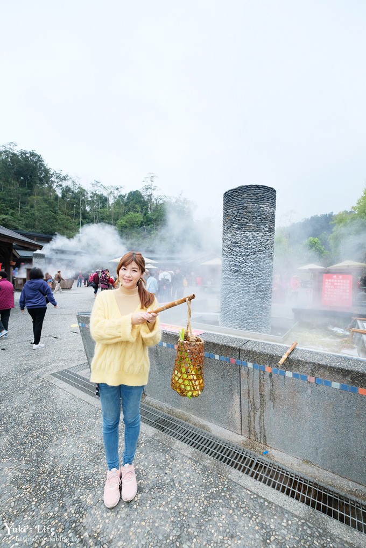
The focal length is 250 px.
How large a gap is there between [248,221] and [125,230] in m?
49.4

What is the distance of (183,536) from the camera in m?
1.61

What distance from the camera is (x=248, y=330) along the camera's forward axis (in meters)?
6.36

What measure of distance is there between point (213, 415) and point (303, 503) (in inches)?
39.8

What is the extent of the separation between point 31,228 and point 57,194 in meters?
19.8

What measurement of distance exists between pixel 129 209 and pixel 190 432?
62.5 metres

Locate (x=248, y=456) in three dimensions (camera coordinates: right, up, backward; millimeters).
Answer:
(619, -1716, -2322)

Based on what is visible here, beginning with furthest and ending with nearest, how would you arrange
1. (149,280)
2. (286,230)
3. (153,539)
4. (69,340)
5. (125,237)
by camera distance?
(286,230)
(125,237)
(149,280)
(69,340)
(153,539)

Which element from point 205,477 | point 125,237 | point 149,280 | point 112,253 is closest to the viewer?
point 205,477

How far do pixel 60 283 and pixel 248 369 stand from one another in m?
17.9

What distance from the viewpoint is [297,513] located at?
177 centimetres

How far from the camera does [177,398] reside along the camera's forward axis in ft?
9.59

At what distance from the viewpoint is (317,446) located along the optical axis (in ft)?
6.76

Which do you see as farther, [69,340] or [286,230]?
[286,230]

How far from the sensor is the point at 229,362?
7.79 feet

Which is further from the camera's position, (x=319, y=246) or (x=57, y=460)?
(x=319, y=246)

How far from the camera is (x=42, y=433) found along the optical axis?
2.63 metres

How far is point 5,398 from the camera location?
3270mm

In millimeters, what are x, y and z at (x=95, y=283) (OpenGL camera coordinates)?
(-4595, -523, -12992)

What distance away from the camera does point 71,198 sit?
183 feet

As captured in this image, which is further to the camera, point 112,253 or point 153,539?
point 112,253

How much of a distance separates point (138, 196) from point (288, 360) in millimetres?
67118

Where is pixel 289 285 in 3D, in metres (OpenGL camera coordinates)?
(7.06, -0.73, -16.34)
